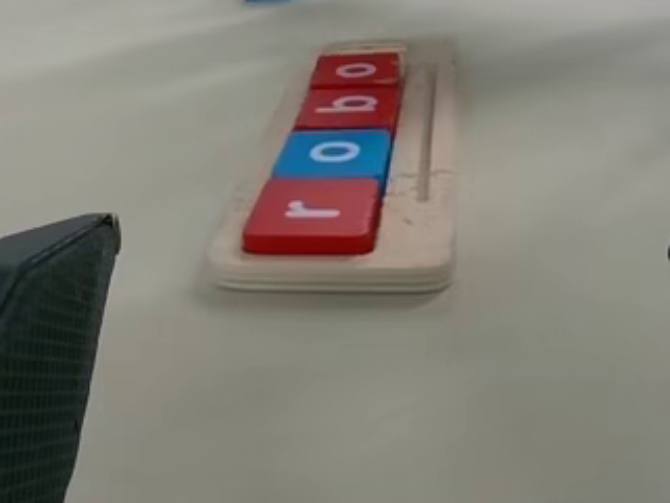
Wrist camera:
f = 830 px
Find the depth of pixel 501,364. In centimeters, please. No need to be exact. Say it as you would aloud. Eighteen centimetres.
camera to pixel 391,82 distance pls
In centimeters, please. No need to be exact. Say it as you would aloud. Thirty centimetres.
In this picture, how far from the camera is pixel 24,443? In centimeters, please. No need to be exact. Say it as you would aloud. Seven centimetres.
